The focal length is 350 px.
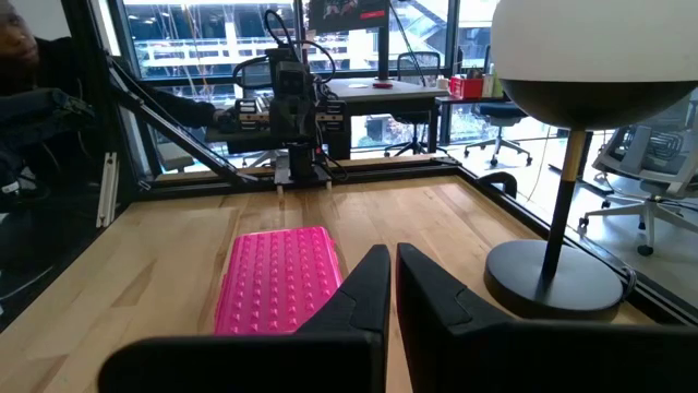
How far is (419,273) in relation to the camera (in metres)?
0.082

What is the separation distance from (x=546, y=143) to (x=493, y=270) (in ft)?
11.722

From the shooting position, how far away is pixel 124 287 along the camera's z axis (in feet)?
1.534

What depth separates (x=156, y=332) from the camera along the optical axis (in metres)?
0.391

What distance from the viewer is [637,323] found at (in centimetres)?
38.1

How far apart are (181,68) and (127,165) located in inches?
114.98

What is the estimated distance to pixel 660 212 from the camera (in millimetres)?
1909

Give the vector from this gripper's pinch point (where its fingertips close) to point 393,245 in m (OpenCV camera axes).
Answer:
(0.048, 0.054, 0.444)

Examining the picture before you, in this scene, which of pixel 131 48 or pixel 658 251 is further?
pixel 131 48

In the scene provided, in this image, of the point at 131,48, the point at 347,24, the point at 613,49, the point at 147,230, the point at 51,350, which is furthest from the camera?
the point at 131,48

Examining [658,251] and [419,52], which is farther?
[419,52]

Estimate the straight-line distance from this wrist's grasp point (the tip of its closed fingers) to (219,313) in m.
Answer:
0.279

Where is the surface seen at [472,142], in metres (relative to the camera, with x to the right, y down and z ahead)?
(1.185, -0.566, 3.599)

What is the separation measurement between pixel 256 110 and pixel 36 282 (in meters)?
0.387

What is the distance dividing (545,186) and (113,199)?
9.331ft

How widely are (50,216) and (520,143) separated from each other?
370.1cm

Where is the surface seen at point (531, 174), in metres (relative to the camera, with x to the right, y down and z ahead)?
(1.491, -0.206, 3.005)

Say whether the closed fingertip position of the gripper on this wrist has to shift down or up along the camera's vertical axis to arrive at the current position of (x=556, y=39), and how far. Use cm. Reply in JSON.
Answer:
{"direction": "up", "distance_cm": 15.1}

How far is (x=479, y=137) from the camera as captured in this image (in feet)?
11.872

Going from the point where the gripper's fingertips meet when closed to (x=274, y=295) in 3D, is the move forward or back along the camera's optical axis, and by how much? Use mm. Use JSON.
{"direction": "forward", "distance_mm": 243}

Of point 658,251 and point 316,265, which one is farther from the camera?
point 658,251

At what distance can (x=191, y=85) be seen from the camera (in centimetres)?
322.5

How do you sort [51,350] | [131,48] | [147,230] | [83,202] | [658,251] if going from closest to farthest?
[51,350] → [147,230] → [83,202] → [658,251] → [131,48]

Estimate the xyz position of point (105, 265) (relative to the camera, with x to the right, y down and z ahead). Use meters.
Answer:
(-0.366, 0.098, 0.515)

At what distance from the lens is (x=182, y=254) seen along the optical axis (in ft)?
1.768

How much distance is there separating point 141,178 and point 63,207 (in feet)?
0.482

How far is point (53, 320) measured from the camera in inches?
16.19
